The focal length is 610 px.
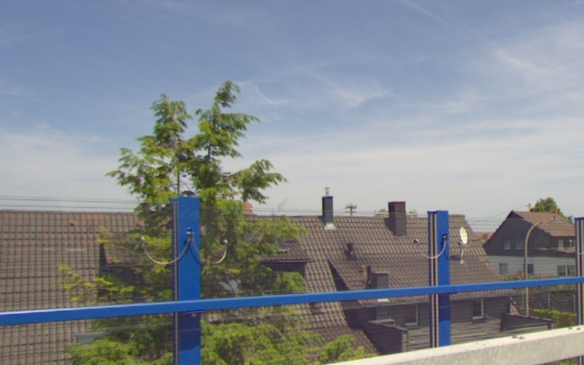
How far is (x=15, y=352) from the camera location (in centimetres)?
1989

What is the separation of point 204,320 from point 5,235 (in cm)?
1686

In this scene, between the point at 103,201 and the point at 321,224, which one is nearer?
the point at 103,201

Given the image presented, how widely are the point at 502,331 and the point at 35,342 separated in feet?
52.6

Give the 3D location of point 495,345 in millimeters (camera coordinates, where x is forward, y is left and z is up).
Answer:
(21868, -7725, -5983)

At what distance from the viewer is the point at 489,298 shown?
84.8 feet

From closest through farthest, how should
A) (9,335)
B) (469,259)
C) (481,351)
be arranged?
(9,335) → (481,351) → (469,259)

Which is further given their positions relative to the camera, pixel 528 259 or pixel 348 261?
pixel 528 259

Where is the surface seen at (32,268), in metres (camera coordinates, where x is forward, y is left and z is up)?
(22.42, 8.67, -2.91)

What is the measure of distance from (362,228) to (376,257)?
177 centimetres

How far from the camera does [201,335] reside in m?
8.53

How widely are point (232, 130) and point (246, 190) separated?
90 centimetres

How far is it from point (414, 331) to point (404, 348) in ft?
12.9

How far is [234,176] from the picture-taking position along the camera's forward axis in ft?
33.0

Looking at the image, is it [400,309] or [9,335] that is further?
[400,309]

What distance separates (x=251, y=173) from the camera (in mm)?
9380

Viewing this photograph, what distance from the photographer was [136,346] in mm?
9641

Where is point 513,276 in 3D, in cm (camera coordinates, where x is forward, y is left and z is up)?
(472, -181, -73)

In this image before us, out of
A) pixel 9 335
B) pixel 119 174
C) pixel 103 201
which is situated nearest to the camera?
pixel 103 201

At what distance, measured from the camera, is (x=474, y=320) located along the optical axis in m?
25.4

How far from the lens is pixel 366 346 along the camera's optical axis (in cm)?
2180

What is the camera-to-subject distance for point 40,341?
66.6 ft

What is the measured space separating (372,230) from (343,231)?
1559 mm
